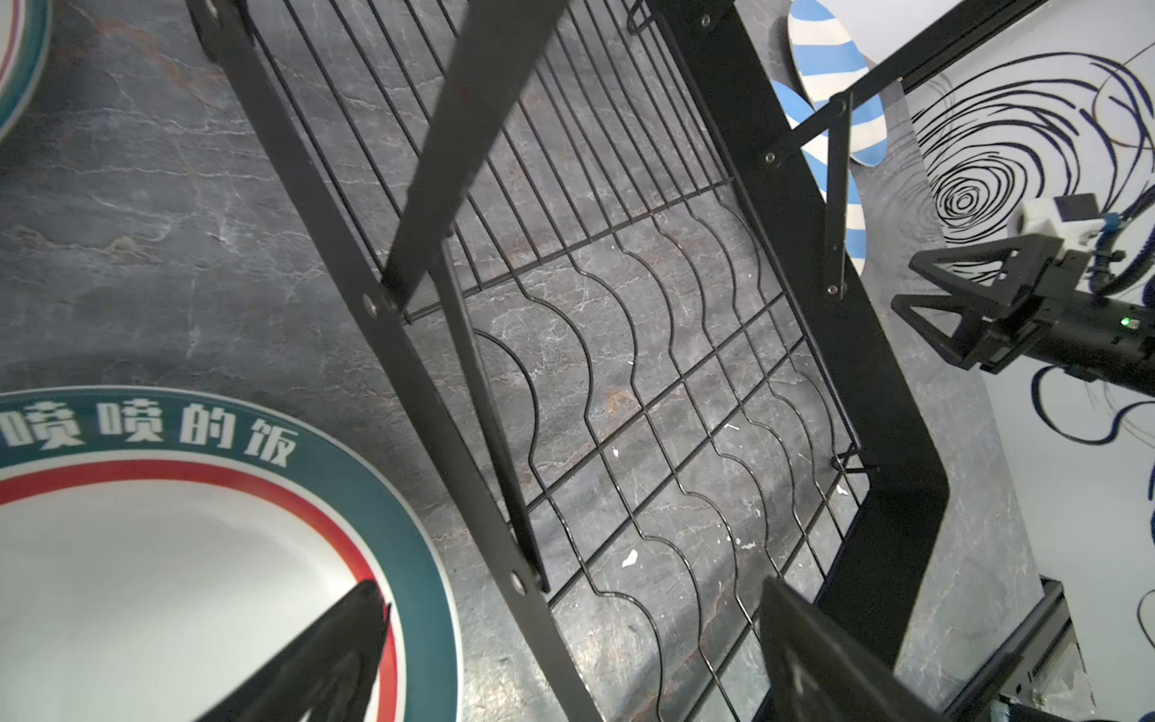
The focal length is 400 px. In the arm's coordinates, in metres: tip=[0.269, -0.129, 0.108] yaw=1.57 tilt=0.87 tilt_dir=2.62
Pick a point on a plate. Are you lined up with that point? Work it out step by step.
Plate: pixel (194, 522)
Spot straight below the gripper: (458, 539)
Offset right in the picture ≈ -0.090 m
Offset up in the picture ≈ 0.012 m
Picture right, in the arm's axes = (cos(yaw), sin(yaw)) = (cos(1.57), sin(1.57)) = (0.001, 1.000)
Picture up, in the arm's axes = (-sin(yaw), cos(yaw)) = (-1.000, 0.001)
Move = offset right × picture right + offset up × picture up = -0.090 × (0.001, 1.000) + 0.012 × (-1.000, 0.001) = (-0.012, -0.090) m
Target = tip + move = (0.269, -0.129) + (-0.012, -0.090) = (0.257, -0.219) m
Distance to move = √((-0.012)² + (-0.090)²) = 0.091 m
Lined up (within 0.02 m)? 0.091 ≥ 0.02, so no
